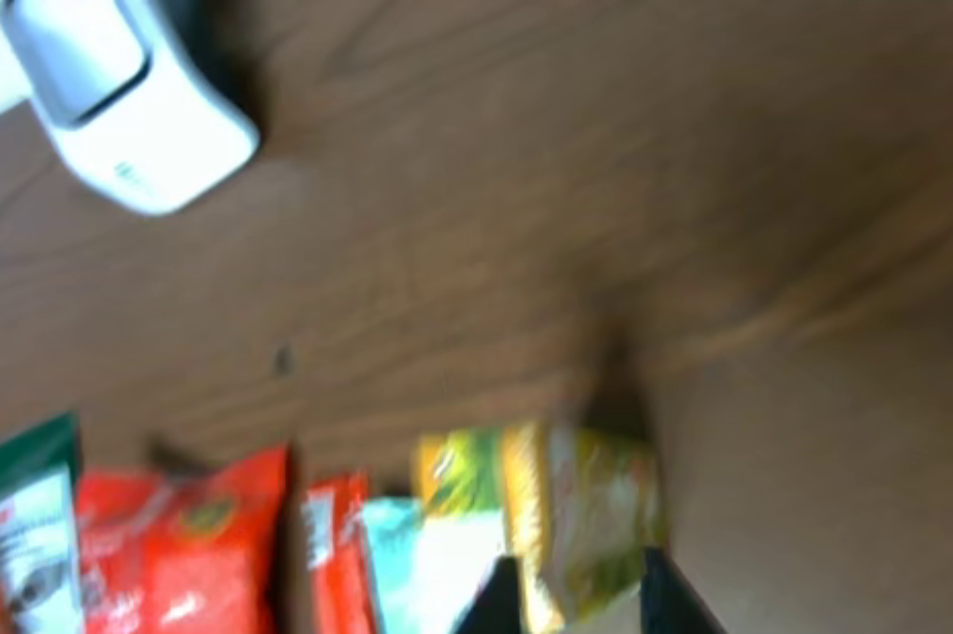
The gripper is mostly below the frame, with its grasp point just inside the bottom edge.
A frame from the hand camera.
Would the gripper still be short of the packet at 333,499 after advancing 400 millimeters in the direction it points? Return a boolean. False
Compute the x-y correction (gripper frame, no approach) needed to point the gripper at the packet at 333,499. Go 117 millimeters left and 126 millimeters down.
